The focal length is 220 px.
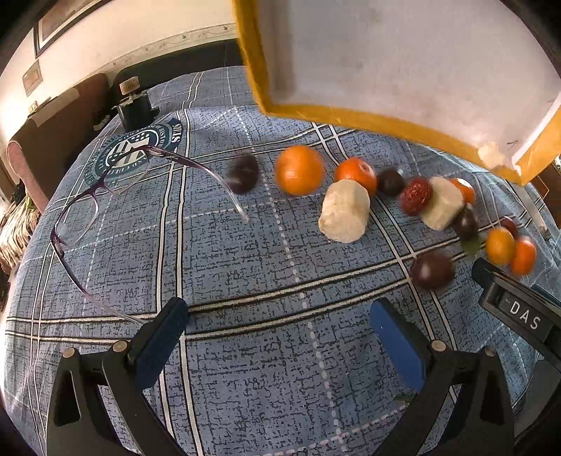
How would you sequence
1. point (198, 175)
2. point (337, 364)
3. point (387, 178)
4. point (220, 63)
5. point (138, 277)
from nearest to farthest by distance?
point (337, 364), point (138, 277), point (387, 178), point (198, 175), point (220, 63)

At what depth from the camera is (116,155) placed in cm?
21.5

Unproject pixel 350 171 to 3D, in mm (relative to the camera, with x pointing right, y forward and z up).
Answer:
(50, 141, 45)

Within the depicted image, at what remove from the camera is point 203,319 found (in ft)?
0.35

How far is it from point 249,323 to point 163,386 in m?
0.06

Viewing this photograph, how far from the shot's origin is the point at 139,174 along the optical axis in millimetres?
188

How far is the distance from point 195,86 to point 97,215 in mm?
377

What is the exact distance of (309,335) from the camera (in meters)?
0.10

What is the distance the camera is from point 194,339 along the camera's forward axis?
0.10 metres

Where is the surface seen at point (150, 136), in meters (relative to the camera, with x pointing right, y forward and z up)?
(-0.178, 0.236, 0.138)

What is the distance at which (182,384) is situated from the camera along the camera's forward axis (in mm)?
84

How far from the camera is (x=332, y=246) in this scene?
0.448 ft

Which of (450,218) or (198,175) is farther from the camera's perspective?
(198,175)

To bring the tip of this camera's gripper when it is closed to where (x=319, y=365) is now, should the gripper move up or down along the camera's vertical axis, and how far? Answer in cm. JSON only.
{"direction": "down", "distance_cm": 3.1}

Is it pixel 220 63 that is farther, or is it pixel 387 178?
pixel 220 63

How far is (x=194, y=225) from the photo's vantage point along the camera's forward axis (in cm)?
14.7

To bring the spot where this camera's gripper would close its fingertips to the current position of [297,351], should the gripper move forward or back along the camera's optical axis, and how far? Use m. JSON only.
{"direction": "back", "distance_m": 0.032}

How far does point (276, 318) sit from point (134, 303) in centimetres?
9.1

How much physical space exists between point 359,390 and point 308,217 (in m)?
0.12

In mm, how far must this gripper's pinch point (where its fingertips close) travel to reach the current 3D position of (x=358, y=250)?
58

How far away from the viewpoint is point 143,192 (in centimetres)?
17.0

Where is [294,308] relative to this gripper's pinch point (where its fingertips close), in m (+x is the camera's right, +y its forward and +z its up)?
(0.008, -0.018, -0.005)

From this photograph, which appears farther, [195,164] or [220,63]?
[220,63]

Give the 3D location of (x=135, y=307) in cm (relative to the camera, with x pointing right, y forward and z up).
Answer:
(-9.1, 10.8, -4.5)

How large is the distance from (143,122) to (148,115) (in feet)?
0.05

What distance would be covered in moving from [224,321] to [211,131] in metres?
0.22

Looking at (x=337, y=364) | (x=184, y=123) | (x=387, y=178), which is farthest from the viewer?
(x=184, y=123)
